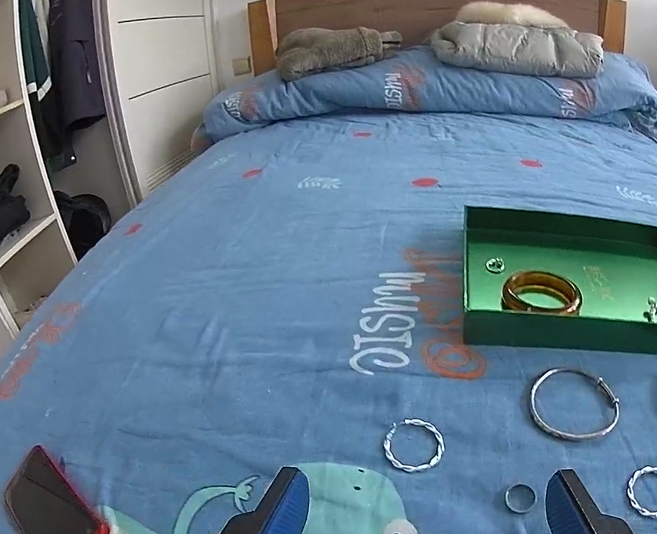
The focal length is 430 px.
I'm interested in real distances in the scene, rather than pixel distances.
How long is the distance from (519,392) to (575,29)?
1769 mm

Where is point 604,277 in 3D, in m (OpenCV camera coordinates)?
(0.291, 0.000, 0.387)

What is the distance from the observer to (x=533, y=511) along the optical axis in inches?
7.97

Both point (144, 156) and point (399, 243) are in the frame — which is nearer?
point (399, 243)

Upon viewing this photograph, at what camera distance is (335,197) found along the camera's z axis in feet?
2.199

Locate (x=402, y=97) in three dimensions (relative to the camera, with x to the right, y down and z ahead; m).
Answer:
(0.201, -0.536, 1.246)

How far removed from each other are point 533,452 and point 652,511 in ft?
0.307

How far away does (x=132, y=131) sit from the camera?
1350mm

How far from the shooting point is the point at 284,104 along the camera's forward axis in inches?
52.28

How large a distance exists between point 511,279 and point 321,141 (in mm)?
760

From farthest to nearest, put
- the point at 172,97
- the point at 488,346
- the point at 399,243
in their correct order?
1. the point at 172,97
2. the point at 399,243
3. the point at 488,346

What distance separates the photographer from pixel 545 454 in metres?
0.233

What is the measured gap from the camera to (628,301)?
349mm

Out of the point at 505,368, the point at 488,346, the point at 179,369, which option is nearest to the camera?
the point at 505,368

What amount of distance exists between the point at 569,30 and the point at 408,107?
654 mm

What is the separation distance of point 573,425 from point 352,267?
11.39 inches

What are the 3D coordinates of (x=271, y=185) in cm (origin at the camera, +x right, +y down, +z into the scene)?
(-10.9, -15.3, 78.4)

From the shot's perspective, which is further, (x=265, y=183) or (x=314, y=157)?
(x=314, y=157)

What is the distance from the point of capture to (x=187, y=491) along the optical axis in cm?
26.6

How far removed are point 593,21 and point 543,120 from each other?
2.439 ft

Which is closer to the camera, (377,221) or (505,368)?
(505,368)

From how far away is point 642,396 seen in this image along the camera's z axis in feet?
0.814

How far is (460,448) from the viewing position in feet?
0.832
